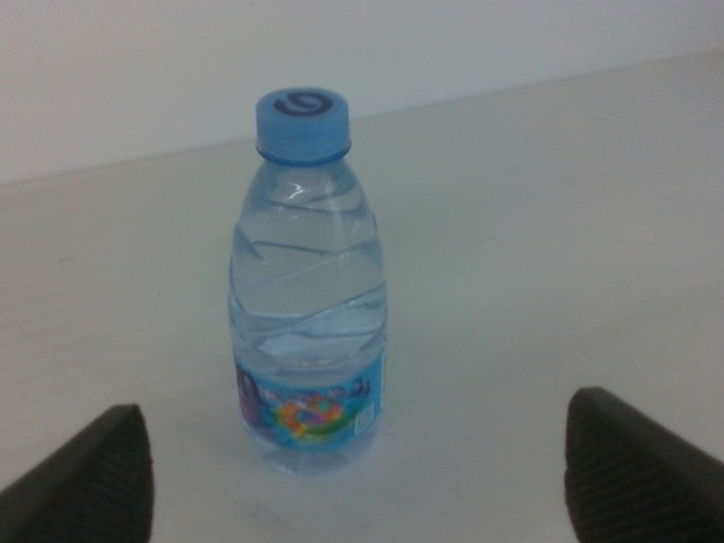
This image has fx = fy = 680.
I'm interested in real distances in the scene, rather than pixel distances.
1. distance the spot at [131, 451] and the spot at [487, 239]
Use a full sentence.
Measured point to point, the spot at [131, 451] and the spot at [487, 239] are 390 mm apart.
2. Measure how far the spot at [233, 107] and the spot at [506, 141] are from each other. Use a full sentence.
Going straight from the spot at [233, 107] to the spot at [506, 141] covers 238 mm.
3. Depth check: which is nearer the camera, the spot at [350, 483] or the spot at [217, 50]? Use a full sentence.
In the depth comparison of the spot at [350, 483] and the spot at [217, 50], the closer one is the spot at [350, 483].
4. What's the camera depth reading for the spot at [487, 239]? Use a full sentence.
Looking through the camera, the spot at [487, 239] is about 474 mm away.
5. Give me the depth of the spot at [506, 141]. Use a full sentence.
Measured from the camera, the spot at [506, 141] is 602 mm away.
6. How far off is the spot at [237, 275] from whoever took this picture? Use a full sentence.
Relative to the camera, the spot at [237, 275] sits at a depth of 255 mm.
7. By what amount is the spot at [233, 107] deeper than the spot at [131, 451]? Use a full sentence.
Depth-wise, the spot at [233, 107] exceeds the spot at [131, 451] by 467 mm.
